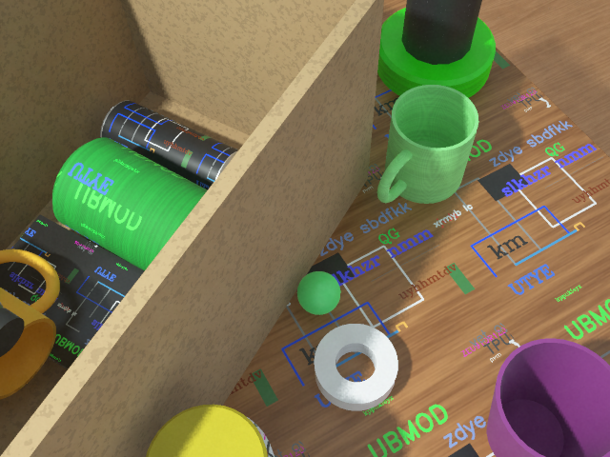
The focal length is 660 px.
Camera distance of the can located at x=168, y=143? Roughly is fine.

0.59 metres.

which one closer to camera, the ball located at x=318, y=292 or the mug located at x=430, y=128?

The ball.

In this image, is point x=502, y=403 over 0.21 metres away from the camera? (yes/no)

Yes.

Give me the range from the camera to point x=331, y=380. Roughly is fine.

0.51 metres.

